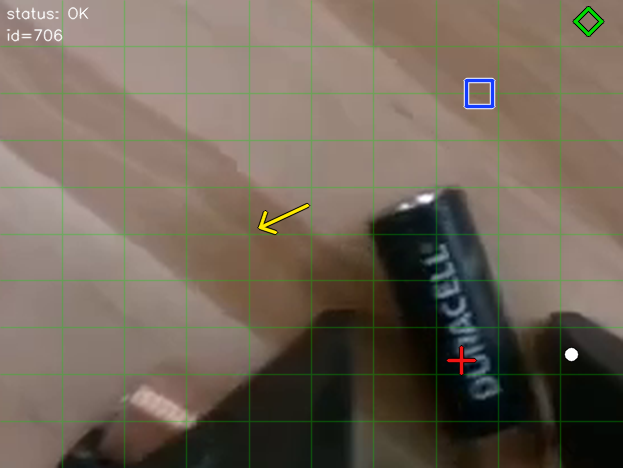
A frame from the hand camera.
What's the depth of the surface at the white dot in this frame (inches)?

4

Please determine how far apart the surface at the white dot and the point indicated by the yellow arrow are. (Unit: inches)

2

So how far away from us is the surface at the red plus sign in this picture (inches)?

4

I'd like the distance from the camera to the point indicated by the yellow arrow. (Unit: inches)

4

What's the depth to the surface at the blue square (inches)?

4

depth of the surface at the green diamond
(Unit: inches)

4

